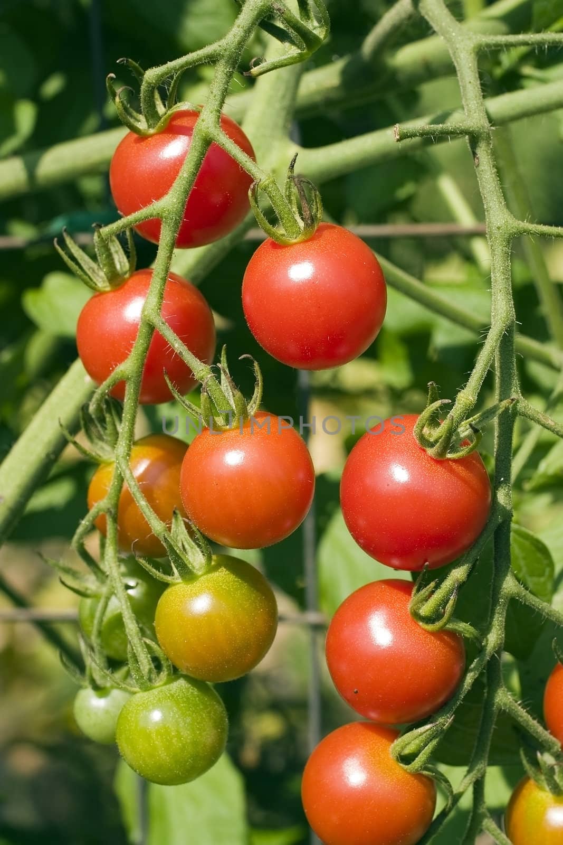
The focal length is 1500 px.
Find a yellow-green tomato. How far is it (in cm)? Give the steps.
Position in the image: (217, 620)
Endpoints: (171, 661), (264, 580)
Size in the image = sqrt((264 - 171)^2 + (661 - 580)^2) = 123 px
True size: about 2.4 cm
Depth = focal length * true size / size in the image = 1500 * 2.4 / 123 = 29.3 cm
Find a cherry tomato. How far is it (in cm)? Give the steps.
Position in the image: (411, 498)
Endpoints: (349, 456), (474, 541)
Size in the image = sqrt((474 - 349)^2 + (541 - 456)^2) = 151 px
True size: about 2.9 cm
Depth = focal length * true size / size in the image = 1500 * 2.9 / 151 = 28.8 cm
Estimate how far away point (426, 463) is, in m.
0.283
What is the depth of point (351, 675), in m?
0.295
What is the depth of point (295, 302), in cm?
28.7
